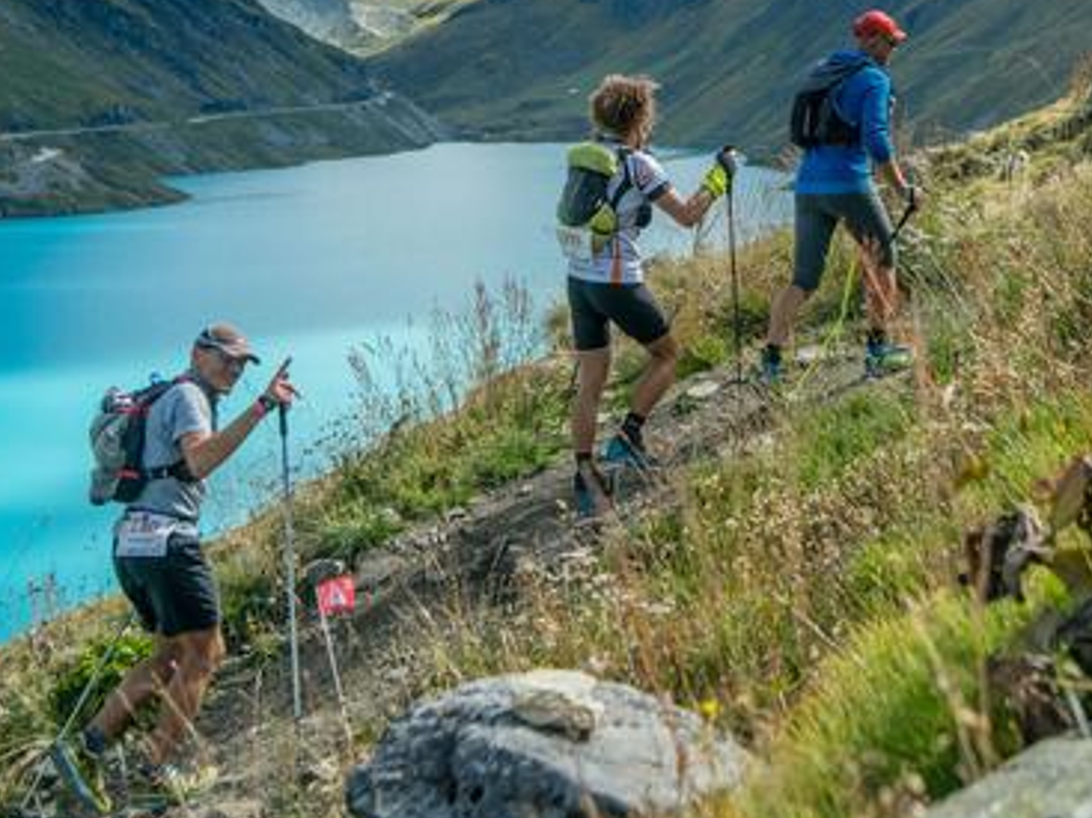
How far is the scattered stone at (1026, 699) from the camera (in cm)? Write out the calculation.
Endpoints: (1006, 653), (1037, 742)
Physical size: about 20.0 cm
Size in the image = sqrt((1037 - 1006)^2 + (742 - 653)^2) = 94 px
Focal length: about 1550 px
Distance = focal length * physical size / size in the image = 1550 * 20.0 / 94 = 329.8 cm
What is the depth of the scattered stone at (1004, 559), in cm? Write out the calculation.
Endpoints: (1013, 505), (1013, 597)
Physical size: about 22.1 cm
Size in the image = 597 - 505 = 92 px
Distance = focal length * physical size / size in the image = 1550 * 22.1 / 92 = 372.3 cm
